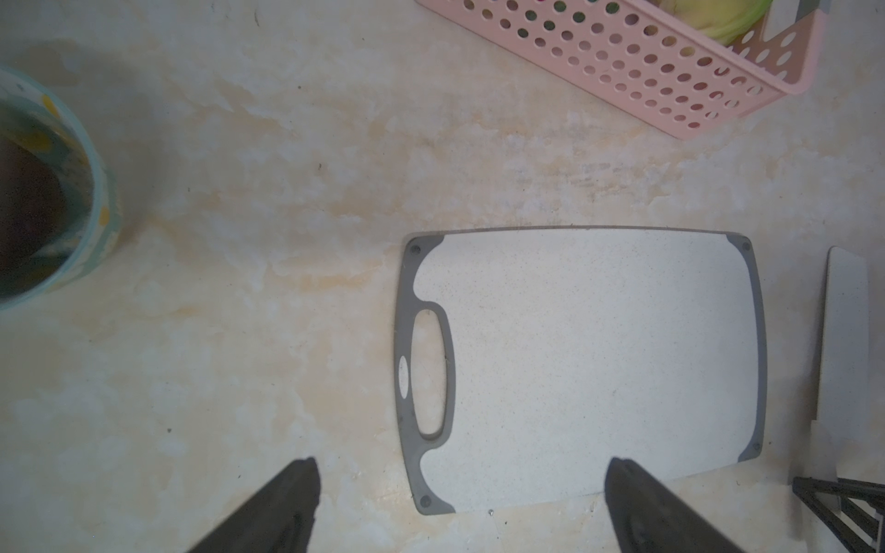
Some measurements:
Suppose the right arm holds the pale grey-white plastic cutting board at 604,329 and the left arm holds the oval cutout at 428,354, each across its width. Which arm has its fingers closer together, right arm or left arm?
Left arm
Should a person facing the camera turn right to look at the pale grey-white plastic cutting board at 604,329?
No
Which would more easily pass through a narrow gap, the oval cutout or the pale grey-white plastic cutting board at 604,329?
The oval cutout
